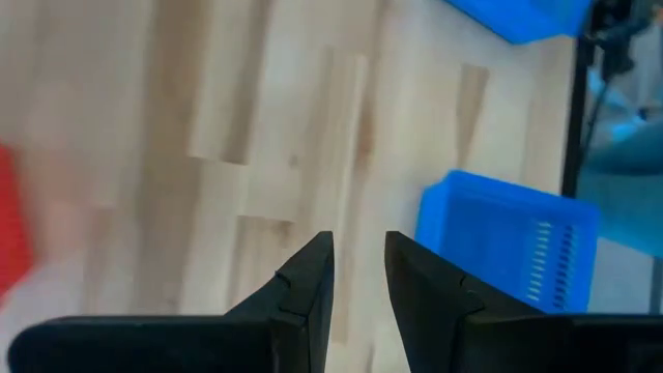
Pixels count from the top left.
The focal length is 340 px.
Prompt: Are the gripper fingertips closer than 40 centimetres to the blue basket @ (x=514, y=232)? True or false?
Response: True

Prompt: How much more forward travel do the fingers need to be level with the red basket @ (x=15, y=247) (cm)?
Response: 10.2

Prompt: Could you work out how far sideways the hand needs to shift to line up with the red basket @ (x=15, y=247) (cm)? Use signs: + is left.
Response: +22.8

